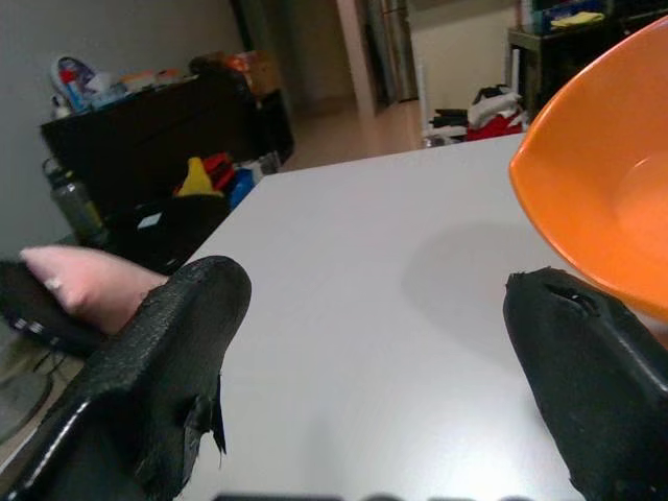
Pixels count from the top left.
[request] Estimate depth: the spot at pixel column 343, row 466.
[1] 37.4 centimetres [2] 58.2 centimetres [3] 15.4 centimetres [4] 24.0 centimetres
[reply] 4
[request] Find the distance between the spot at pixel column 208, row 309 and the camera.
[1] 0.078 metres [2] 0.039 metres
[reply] 1
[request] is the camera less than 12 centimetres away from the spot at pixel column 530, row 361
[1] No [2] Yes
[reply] 2
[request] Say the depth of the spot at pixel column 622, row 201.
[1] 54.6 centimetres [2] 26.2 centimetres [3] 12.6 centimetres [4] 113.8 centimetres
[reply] 2
